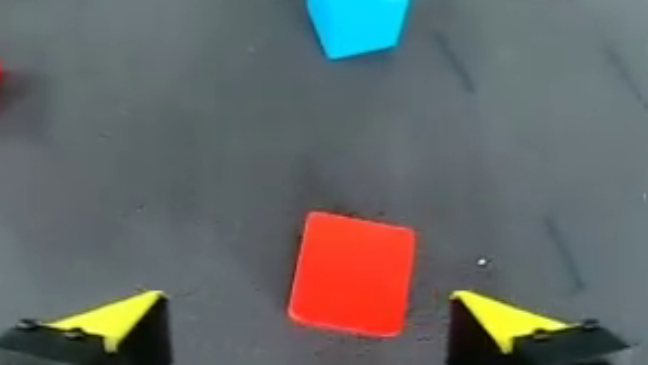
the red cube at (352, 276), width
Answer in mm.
30mm
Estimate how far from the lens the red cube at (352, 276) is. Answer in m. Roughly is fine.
0.12m
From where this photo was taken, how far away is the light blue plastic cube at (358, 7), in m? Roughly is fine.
0.16m
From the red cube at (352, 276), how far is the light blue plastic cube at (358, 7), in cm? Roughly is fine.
9cm
